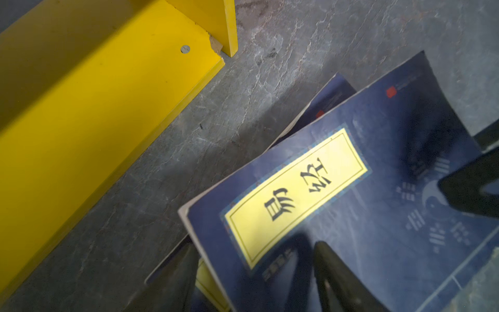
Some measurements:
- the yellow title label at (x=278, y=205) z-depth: 9.7 centimetres
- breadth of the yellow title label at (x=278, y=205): 3.0 centimetres
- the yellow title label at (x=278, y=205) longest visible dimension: 9.1 centimetres
